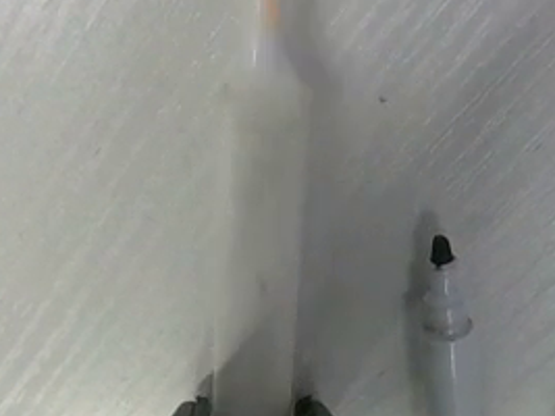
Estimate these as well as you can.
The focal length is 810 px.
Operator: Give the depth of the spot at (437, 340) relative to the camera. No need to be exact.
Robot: 0.13 meters.
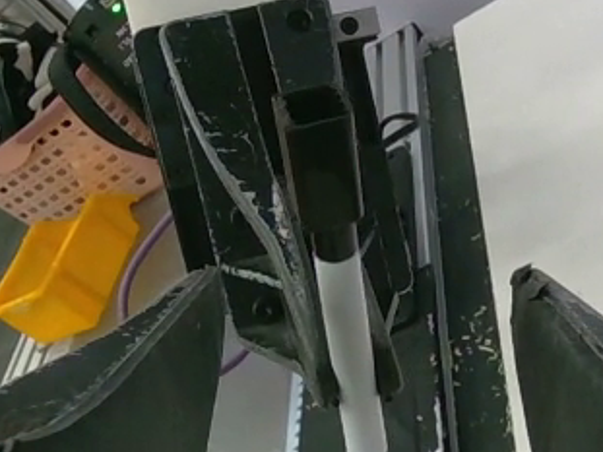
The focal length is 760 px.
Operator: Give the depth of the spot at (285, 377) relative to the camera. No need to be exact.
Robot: 0.60 meters.
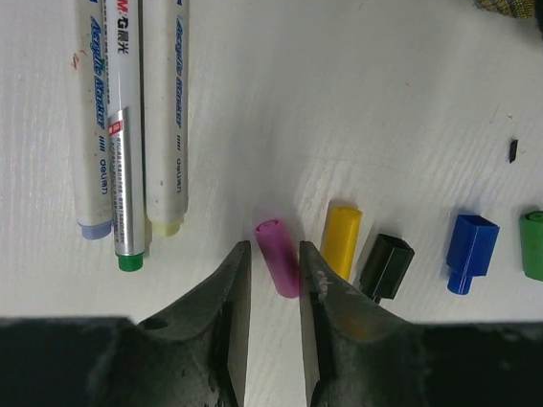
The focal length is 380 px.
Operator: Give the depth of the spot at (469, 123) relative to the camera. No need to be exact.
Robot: 0.14 meters.
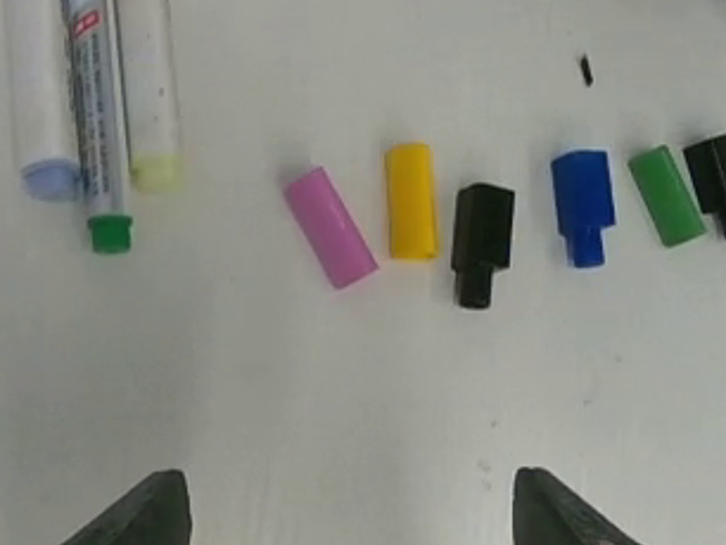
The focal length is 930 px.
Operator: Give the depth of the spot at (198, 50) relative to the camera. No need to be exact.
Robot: 0.24 meters.
